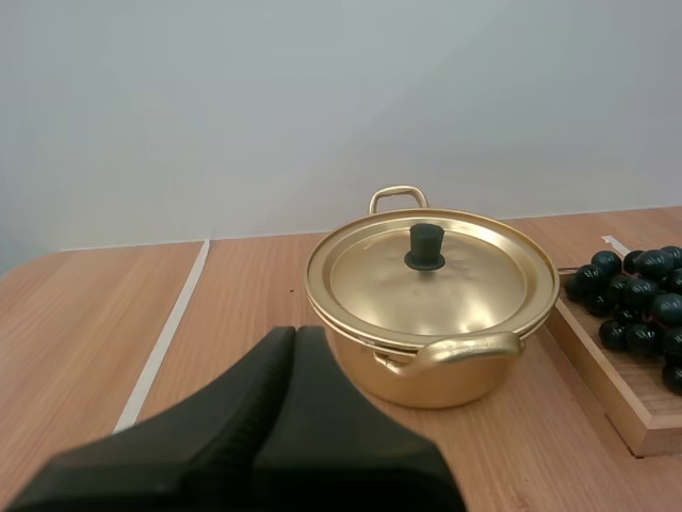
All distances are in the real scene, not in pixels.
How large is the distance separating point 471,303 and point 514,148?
280mm

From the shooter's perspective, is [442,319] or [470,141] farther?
[470,141]

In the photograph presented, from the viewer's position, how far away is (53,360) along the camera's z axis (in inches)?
13.17

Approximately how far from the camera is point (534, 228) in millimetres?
486

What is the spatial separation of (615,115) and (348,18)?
30.8cm

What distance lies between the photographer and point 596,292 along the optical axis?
1.066 ft

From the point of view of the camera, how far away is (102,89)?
0.406 m

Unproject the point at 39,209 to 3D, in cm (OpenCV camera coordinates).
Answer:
(-35.3, -5.2, 46.9)

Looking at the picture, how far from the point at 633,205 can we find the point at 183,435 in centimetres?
59.4

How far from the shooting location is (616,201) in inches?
19.92

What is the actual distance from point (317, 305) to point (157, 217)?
12.19 inches

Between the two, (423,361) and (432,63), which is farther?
(432,63)

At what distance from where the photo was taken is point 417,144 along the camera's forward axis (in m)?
0.457

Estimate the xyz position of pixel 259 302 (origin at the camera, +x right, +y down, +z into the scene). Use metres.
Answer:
(-0.084, 0.045, 0.391)

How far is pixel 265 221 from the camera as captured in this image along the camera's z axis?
496 millimetres

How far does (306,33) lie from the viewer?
1.287ft

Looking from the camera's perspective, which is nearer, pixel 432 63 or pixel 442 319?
pixel 442 319

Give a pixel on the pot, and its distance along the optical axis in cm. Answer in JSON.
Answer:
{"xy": [433, 320], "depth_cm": 24.9}
